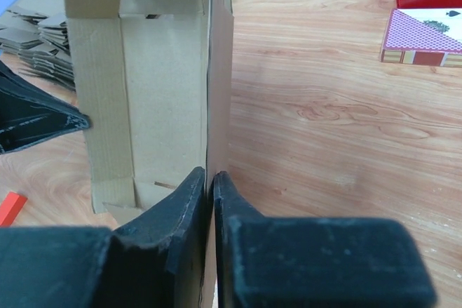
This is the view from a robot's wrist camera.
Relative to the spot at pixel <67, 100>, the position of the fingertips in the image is lower.
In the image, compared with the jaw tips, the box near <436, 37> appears higher.
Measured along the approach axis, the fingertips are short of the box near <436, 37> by 7.9 inches.
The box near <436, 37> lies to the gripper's right.
